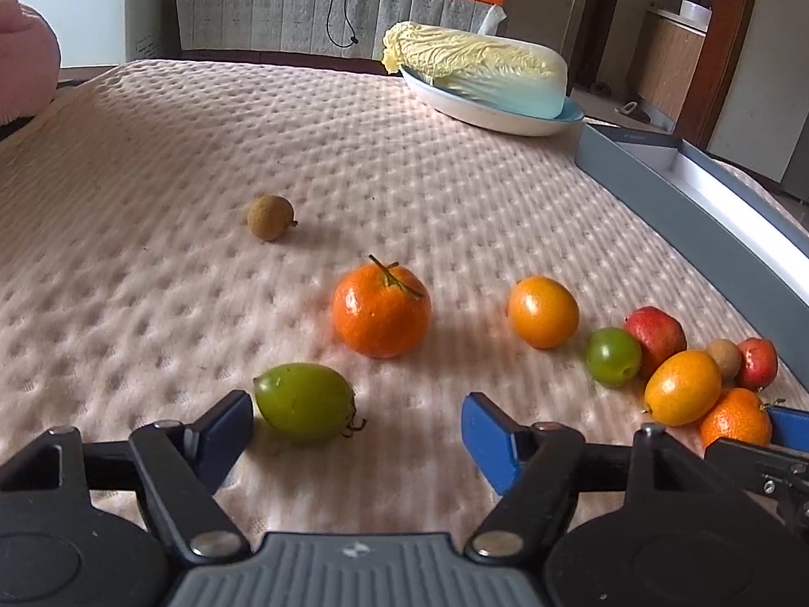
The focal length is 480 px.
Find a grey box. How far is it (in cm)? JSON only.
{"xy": [685, 210], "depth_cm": 29.5}
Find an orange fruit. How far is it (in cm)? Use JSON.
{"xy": [378, 306], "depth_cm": 18.3}
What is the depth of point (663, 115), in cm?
262.1
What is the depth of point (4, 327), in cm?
17.2
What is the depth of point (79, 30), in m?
1.347
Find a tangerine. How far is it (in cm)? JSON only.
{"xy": [738, 415], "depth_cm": 15.5}
